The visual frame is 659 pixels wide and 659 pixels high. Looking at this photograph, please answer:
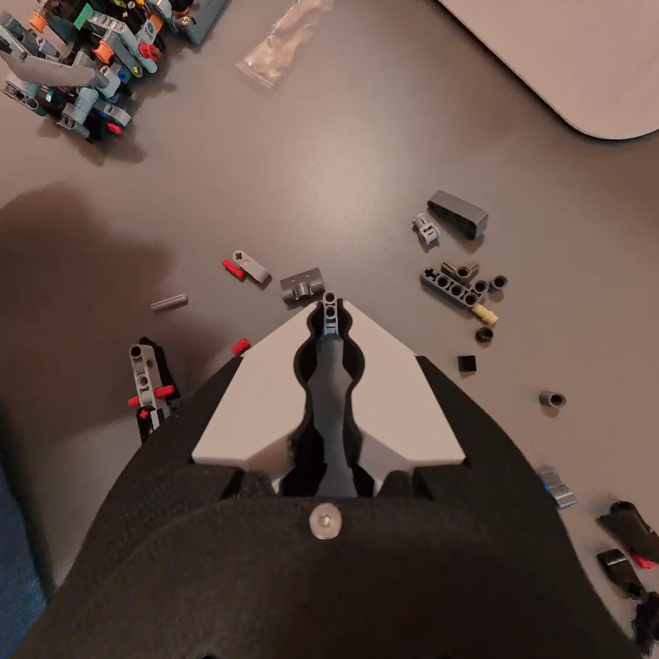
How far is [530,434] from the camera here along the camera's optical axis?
0.132m

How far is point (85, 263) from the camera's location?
7.41 inches

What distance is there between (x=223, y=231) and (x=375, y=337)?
12.6 cm

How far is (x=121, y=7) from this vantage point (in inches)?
6.73

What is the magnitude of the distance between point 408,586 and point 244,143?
21.9 centimetres

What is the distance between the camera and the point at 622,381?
0.128m

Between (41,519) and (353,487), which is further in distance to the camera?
(41,519)

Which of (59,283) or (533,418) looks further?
(59,283)

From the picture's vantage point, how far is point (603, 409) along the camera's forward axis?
12.8 centimetres

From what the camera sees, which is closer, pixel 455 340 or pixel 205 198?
pixel 455 340

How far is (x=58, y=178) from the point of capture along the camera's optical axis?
0.200 meters

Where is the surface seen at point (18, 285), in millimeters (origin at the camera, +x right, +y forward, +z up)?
(-220, 196, 31)

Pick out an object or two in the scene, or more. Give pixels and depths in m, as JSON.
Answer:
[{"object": "partly built model", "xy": [82, 60], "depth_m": 0.160}, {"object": "small light grey pin connector", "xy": [330, 313], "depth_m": 0.151}]

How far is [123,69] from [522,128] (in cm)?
25.7

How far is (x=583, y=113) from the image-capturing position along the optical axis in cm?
14.1

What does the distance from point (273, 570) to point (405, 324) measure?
12.3 cm

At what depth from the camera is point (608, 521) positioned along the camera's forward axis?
11.9 centimetres

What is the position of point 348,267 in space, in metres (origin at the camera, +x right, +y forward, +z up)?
(0.011, 0.157, 0.035)
